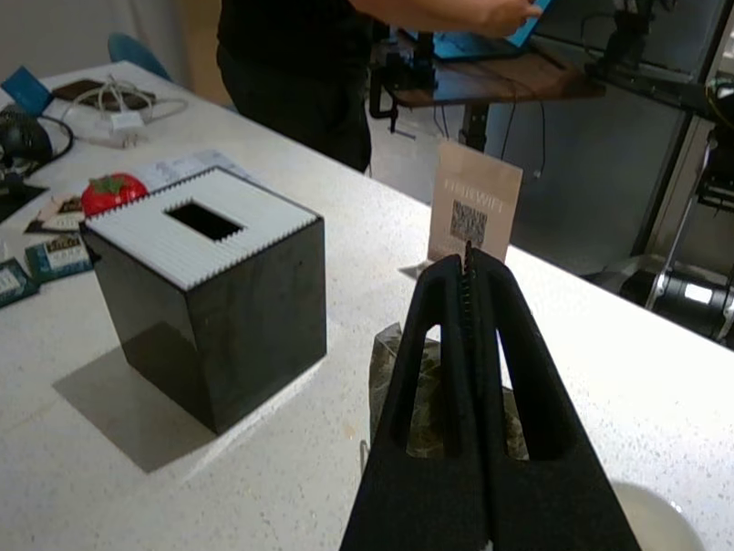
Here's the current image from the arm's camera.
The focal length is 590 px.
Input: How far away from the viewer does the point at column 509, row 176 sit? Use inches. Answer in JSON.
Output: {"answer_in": 22.3}
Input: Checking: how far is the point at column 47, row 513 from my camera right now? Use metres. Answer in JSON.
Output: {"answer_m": 0.453}
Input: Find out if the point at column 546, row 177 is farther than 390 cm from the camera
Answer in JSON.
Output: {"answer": false}
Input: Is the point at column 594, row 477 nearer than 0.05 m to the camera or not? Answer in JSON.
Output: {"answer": false}
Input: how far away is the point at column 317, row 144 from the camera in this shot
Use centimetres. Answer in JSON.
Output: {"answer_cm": 118.5}
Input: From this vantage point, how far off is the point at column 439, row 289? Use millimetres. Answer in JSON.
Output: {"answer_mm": 120}
